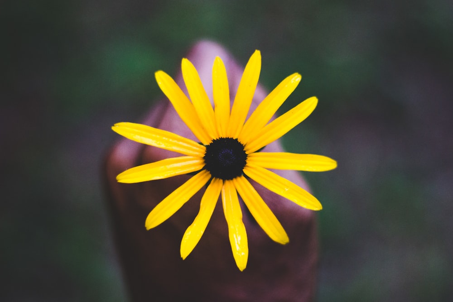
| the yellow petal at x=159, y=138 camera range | 213 mm. |
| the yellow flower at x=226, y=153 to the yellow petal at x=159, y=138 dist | 22 mm. |
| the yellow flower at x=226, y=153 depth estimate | 213 mm. |
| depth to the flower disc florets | 212 mm. |
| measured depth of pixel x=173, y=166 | 212 mm. |
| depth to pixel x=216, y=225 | 251 mm. |
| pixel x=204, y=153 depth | 219 mm. |
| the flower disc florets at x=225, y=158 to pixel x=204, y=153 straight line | 10 mm. |
